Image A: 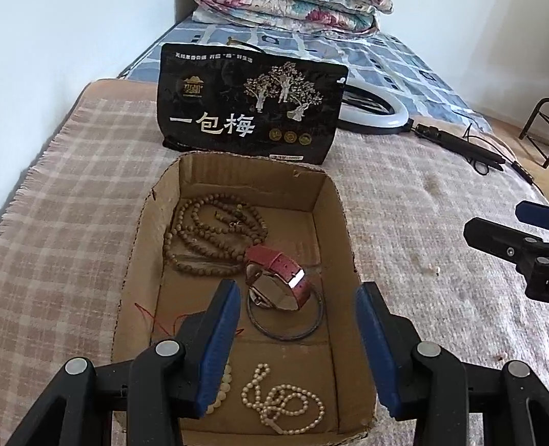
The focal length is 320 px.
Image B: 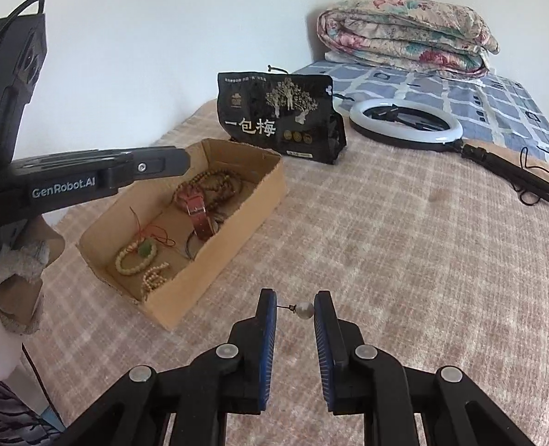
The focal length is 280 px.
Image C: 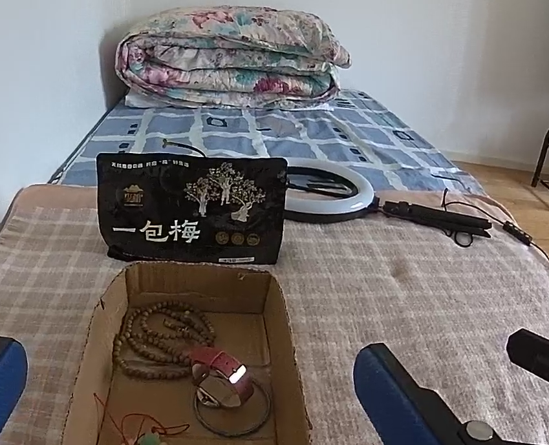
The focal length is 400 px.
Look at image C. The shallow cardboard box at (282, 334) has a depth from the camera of 36.8 cm.
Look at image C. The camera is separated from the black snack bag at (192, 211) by 49.4 cm.
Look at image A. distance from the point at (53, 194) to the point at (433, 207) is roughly 51.7 cm
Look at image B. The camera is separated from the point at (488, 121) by 58.2 cm.
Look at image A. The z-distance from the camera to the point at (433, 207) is 42.0 cm.
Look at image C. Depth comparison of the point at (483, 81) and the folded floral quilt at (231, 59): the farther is the point at (483, 81).
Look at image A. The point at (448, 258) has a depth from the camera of 35.6 cm.
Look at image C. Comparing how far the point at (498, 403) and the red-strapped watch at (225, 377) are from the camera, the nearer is the red-strapped watch at (225, 377).
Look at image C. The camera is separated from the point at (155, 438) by 28.2 cm.
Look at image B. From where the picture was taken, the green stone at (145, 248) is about 35.1 cm away.
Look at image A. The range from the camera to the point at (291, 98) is 37.9 cm.
